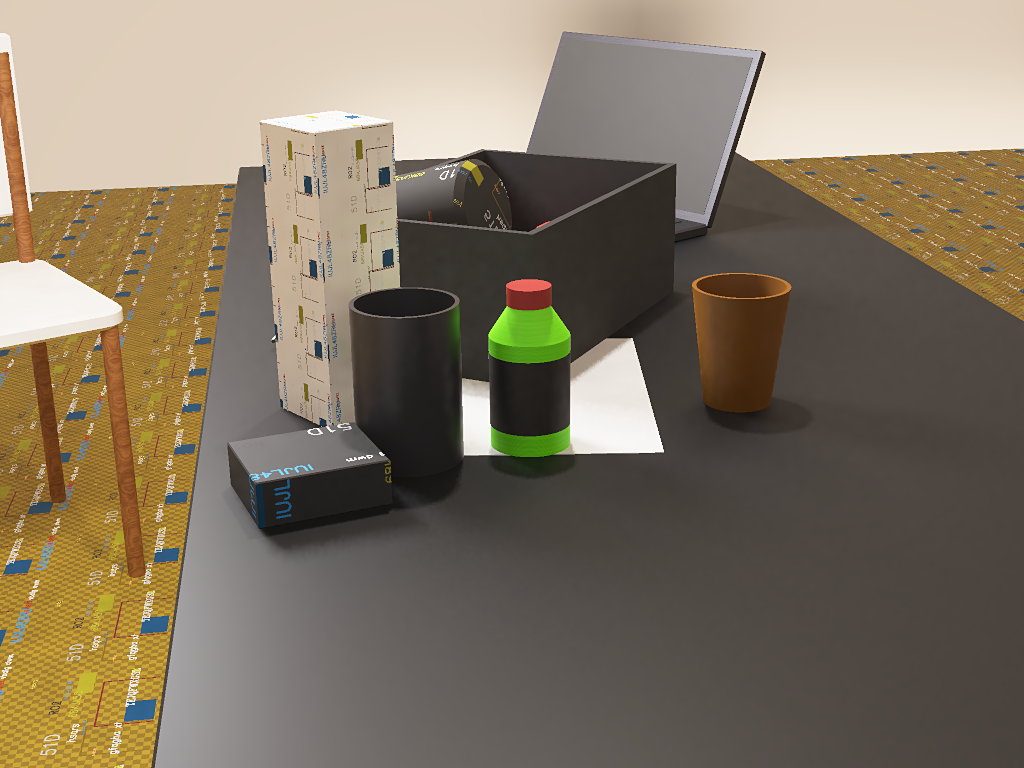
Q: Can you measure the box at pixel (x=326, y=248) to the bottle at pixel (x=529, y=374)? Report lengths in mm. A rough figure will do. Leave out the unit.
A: 163
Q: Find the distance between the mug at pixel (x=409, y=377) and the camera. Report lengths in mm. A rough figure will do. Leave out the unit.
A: 904
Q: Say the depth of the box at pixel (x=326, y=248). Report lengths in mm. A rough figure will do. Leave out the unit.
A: 962
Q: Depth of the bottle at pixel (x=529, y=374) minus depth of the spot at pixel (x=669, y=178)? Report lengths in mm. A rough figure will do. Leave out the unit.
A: -349
